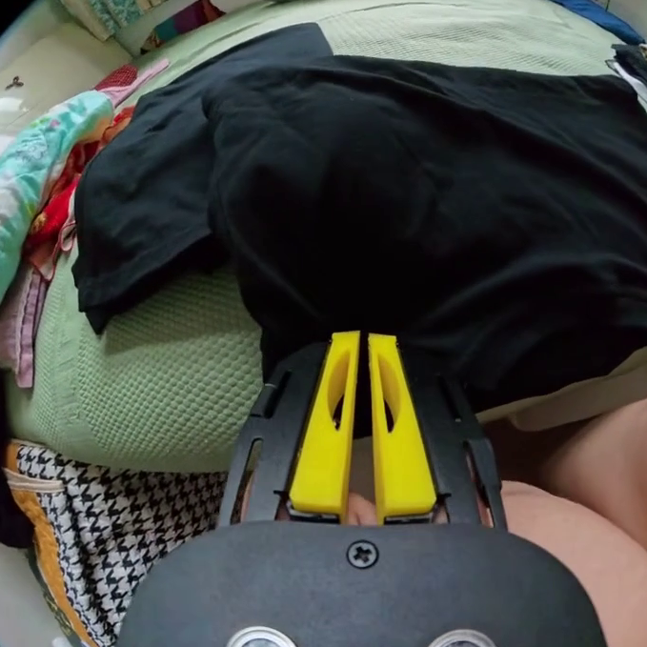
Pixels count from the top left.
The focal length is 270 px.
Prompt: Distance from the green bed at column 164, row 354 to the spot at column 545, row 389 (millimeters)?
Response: 342

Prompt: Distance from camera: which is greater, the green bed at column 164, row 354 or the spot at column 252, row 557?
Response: green bed at column 164, row 354

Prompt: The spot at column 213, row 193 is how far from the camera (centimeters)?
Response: 16.8

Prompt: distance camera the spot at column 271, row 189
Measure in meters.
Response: 0.157

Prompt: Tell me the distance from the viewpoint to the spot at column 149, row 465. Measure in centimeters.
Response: 26.8

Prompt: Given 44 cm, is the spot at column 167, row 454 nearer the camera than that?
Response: yes

